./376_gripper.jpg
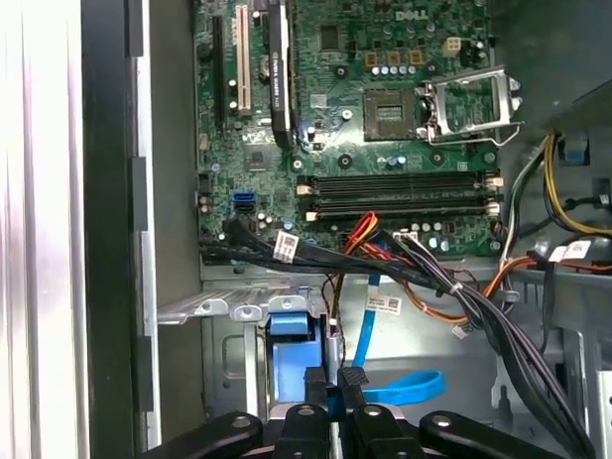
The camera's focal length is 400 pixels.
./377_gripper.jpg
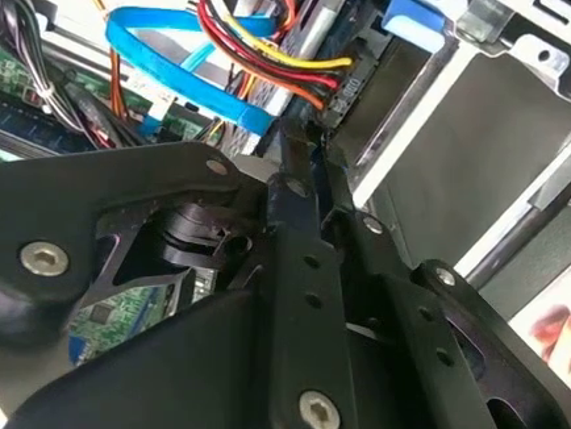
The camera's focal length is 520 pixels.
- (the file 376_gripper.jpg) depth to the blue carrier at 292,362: 17.6 cm
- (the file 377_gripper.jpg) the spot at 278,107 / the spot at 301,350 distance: 10.5 cm
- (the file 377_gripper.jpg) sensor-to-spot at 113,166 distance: 9.3 cm
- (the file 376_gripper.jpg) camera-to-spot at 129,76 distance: 16.7 cm
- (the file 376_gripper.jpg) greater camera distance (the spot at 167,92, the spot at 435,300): the spot at 435,300
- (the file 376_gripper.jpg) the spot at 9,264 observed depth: 33.9 cm
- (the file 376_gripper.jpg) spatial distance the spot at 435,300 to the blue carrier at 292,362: 18.9 cm
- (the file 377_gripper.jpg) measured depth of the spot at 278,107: 16.3 cm
